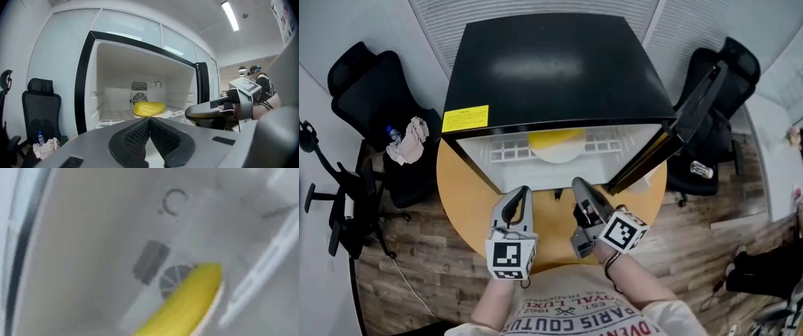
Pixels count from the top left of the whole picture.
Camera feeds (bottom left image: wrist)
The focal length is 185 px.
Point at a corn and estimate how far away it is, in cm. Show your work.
Location: (175, 314)
Opposite edges: (164, 302), (196, 330)
Apparent span = sqrt((196 - 164)^2 + (330 - 302)^2) = 43 px
Real span ≈ 4.6 cm
Distance from the camera = focal length * real span / apparent span = 185 * 4.6 / 43 = 19.8 cm
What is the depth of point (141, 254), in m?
0.346
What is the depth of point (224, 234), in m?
0.279
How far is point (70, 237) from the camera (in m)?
0.210
